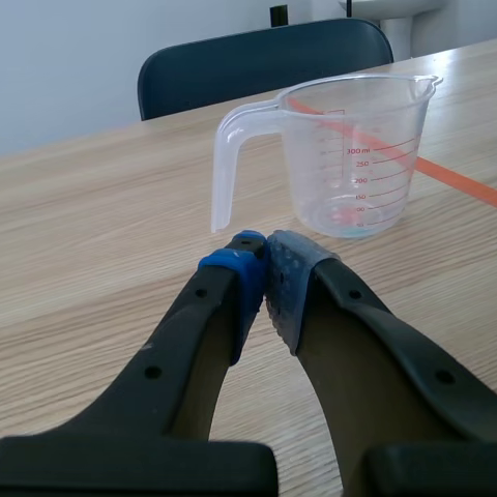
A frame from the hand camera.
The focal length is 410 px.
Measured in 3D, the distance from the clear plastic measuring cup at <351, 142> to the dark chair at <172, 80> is 19.9 inches.
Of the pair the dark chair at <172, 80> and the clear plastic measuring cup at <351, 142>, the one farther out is the dark chair.
